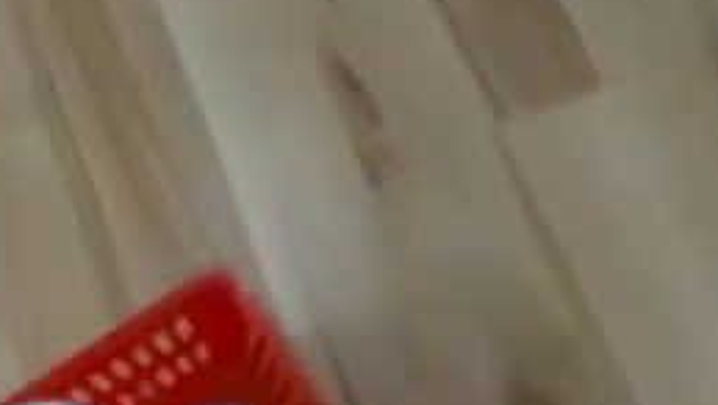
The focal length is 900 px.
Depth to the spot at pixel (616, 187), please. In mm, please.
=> 314
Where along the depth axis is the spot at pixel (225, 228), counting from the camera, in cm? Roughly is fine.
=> 31
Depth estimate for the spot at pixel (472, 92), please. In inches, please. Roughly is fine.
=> 13
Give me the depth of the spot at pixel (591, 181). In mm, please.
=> 314
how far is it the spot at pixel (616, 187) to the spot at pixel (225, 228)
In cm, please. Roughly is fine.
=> 13
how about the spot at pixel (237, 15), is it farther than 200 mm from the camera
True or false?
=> True
